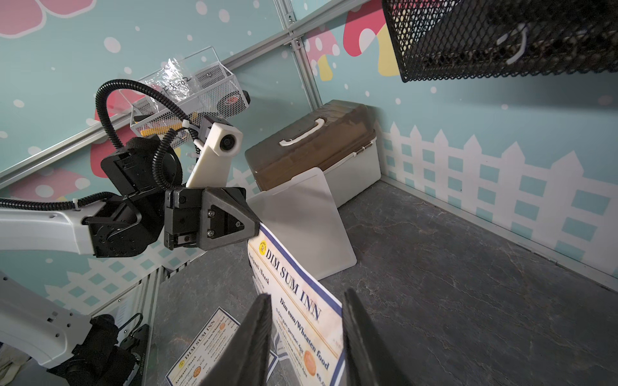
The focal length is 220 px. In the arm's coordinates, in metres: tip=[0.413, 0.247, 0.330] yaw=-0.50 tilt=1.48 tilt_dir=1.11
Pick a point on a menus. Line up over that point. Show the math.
Menus: pixel (305, 307)
Where the gripper would land: (328, 349)
Gap right in the image ~ -0.013 m
Gap up in the image ~ 0.024 m
Image right, in the arm's axes = (cos(yaw), sin(yaw)) = (cos(-0.50), sin(-0.50)) = (0.878, -0.479)
Image up, in the arm's axes = (-sin(yaw), cos(yaw)) = (0.479, 0.878)
Move = gap right * image right + gap up * image up = -0.013 * (0.878, -0.479) + 0.024 * (0.479, 0.878) = (0.000, 0.027) m
New position = tip + move = (0.413, 0.247) + (0.000, 0.027) = (0.413, 0.274) m
Distance to move = sqrt(0.000**2 + 0.027**2) = 0.027 m
Lined up already (within 0.02 m)? 0.027 >= 0.02, so no
